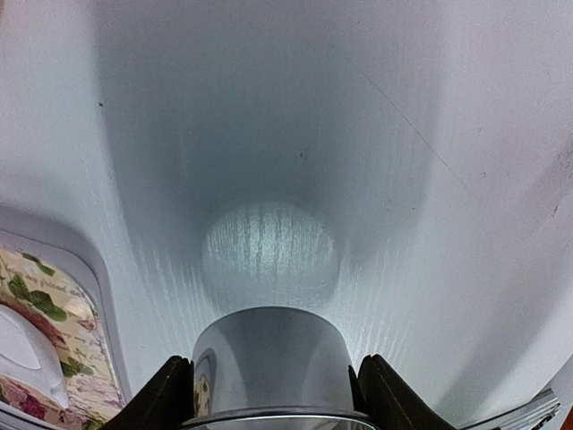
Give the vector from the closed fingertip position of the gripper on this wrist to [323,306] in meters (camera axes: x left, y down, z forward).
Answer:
(-0.016, -0.013, 0.031)

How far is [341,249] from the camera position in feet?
0.364

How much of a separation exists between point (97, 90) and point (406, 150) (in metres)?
0.101

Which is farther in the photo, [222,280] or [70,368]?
[70,368]

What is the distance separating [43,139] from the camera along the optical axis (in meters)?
0.084

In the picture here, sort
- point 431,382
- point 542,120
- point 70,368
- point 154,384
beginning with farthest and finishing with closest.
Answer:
1. point 431,382
2. point 70,368
3. point 542,120
4. point 154,384

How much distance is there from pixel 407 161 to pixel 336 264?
0.046m

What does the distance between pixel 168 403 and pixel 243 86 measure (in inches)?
3.46

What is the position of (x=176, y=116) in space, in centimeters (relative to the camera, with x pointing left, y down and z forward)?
(3.1, -3.0, 8.6)

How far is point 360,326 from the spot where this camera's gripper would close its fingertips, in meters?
0.052

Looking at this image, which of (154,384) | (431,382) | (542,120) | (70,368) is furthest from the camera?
(431,382)

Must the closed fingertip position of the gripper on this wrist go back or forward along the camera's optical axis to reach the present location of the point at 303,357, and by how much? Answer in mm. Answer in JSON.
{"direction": "back", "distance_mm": 23}

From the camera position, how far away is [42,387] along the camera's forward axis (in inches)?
5.52

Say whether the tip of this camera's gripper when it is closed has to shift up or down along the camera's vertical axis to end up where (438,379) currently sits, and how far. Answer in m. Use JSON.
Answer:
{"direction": "down", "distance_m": 0.058}

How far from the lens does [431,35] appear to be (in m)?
0.075

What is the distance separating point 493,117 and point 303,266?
0.294 feet

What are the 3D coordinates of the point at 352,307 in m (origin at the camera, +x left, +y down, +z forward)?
(-0.031, 0.039, 0.126)

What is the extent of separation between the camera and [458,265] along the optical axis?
4.68 inches

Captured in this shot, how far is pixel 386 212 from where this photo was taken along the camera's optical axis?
10.4 centimetres

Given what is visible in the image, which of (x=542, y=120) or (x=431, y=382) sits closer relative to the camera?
(x=542, y=120)

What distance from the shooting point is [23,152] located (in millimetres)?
86

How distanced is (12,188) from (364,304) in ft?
0.512

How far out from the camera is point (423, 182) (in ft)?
0.326

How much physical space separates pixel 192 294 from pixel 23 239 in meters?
0.080

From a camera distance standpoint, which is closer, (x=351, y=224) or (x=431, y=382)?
(x=351, y=224)

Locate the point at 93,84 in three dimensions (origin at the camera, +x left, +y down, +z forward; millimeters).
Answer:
(58, -41, 78)

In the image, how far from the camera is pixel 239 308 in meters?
0.124
